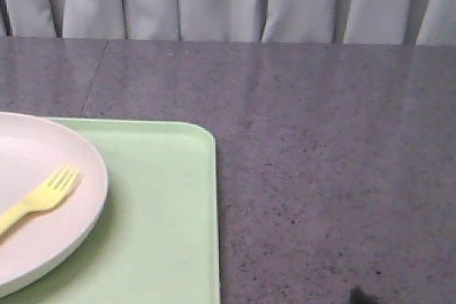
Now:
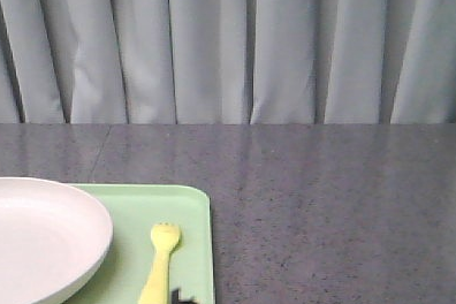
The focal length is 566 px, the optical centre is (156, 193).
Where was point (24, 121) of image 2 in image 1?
[11, 34]
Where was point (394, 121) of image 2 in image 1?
[420, 42]
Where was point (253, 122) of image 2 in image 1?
[265, 40]
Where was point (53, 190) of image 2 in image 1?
[42, 128]
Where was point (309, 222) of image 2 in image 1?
[323, 169]
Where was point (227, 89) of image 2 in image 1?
[237, 2]
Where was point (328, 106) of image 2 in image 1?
[349, 23]
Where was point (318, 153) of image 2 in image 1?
[335, 81]
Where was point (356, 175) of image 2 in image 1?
[377, 110]
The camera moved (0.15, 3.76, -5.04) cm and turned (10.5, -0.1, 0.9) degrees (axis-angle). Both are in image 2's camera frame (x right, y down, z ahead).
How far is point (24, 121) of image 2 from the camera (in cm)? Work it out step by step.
Same point in image 1: (11, 34)
Lens distortion: small
With the camera's turn undone = (11, 34) rotated by (-10.5, 0.1, -0.9) degrees = (15, 144)
Disparity in y = 144 - 121 = 23 px
Pixels from centre = 144 - 193 = -49 px
Depth = (focal length × move down - pixels from centre × move ahead) / disparity = (566 × 3.76 - (-49) × (-5.04)) / 23 = (2128.16 - 246.96) / 23 = 1881.2 / 23 = 81.8 cm
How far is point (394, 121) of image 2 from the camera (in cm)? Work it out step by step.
Same point in image 1: (420, 42)
Lens distortion: small
With the camera's turn undone = (420, 42) rotated by (-10.5, 0.1, -0.9) degrees = (411, 145)
Disparity in y = 145 - 121 = 24 px
Pixels from centre = 145 - 193 = -48 px
Depth = (focal length × move down - pixels from centre × move ahead) / disparity = (566 × 3.76 - (-48) × (-5.04)) / 24 = (2128.16 - 241.92) / 24 = 1886.24 / 24 = 78.6 cm
